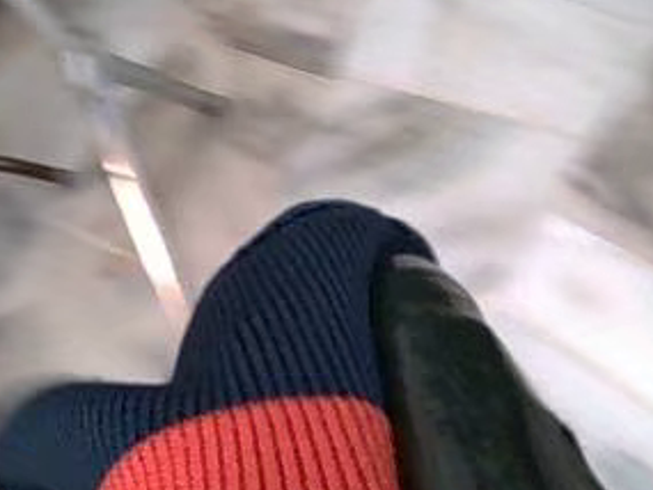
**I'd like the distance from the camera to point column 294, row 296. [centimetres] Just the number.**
7.2

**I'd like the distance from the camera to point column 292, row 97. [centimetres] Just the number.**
116.6

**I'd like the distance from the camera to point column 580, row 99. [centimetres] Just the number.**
102.1

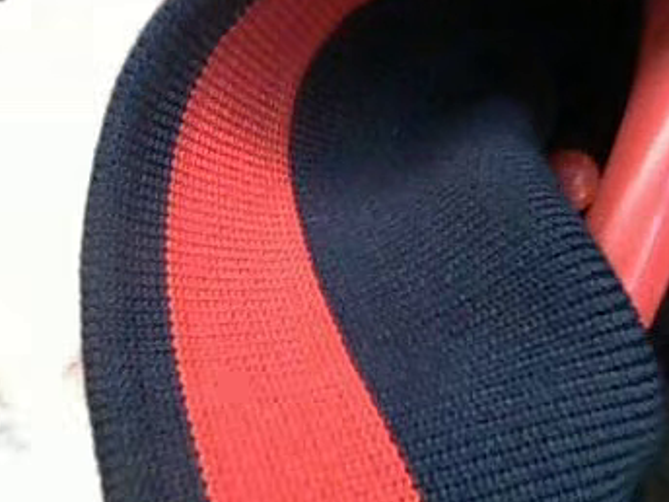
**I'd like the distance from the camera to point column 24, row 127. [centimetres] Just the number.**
101.7

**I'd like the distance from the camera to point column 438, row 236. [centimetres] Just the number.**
7.9

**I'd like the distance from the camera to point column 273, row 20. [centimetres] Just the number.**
7.0

